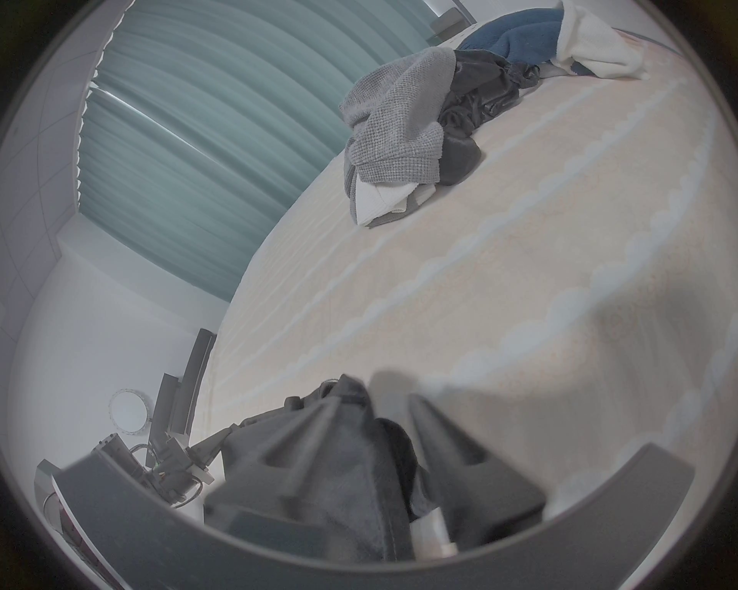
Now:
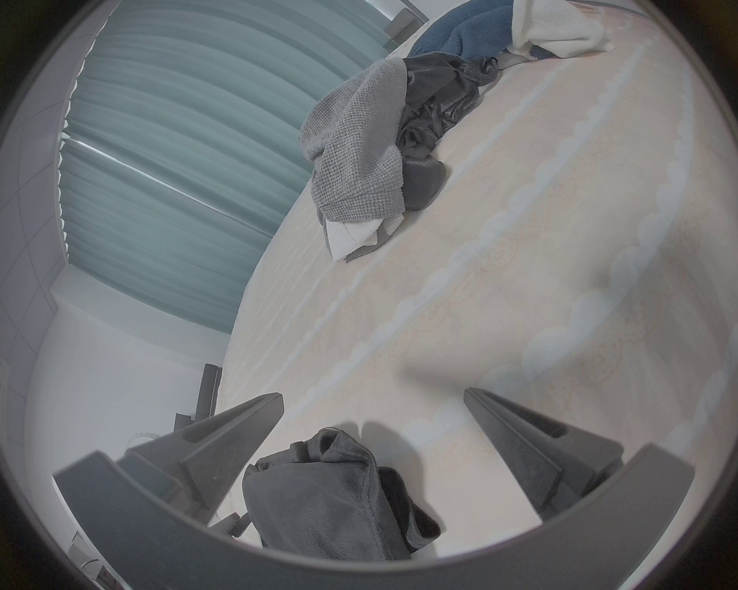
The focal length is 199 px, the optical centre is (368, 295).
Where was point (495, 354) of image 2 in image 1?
[519, 309]
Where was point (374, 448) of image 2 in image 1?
[380, 402]
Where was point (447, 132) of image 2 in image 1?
[485, 123]
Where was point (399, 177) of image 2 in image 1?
[439, 148]
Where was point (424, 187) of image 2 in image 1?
[460, 164]
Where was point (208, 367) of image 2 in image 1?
[202, 331]
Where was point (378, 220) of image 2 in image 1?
[413, 184]
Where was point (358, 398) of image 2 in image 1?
[368, 353]
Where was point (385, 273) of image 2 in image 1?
[411, 237]
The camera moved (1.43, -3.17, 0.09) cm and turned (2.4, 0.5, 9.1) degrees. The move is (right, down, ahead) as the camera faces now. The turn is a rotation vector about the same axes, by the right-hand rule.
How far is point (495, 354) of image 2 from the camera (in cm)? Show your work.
In image 1: (519, 309)
Lens distortion: too large to triangulate
Depth ≈ 8.9 cm
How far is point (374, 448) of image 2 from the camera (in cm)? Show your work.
In image 1: (380, 402)
Lens distortion: too large to triangulate
Depth ≈ 12.0 cm
